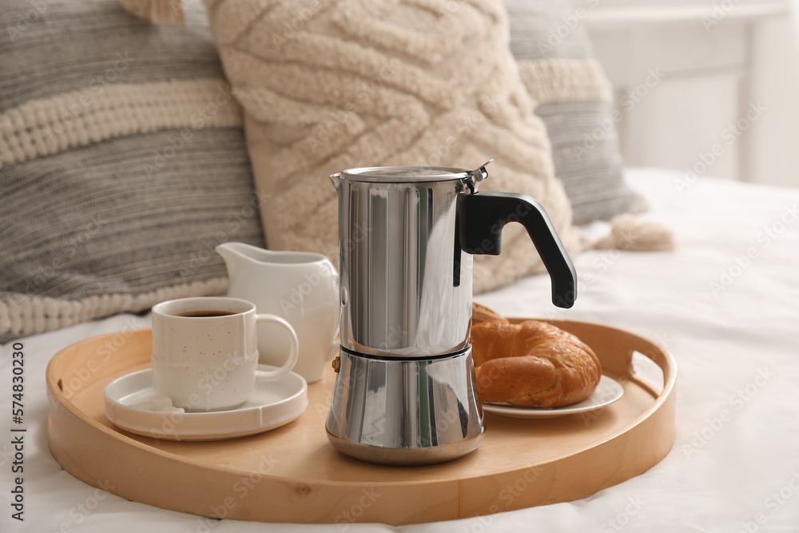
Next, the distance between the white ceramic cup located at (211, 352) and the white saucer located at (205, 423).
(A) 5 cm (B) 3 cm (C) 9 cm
A
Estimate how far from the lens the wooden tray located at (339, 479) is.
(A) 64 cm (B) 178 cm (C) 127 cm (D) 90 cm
A
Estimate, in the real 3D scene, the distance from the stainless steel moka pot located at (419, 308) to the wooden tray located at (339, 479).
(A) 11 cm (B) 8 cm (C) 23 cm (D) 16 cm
A
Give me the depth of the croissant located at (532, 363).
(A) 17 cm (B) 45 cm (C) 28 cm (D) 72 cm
D
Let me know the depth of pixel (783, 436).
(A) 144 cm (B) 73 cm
B
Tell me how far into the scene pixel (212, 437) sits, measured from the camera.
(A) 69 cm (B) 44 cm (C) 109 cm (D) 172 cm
A
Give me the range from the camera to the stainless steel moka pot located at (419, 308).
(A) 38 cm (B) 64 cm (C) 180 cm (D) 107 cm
B
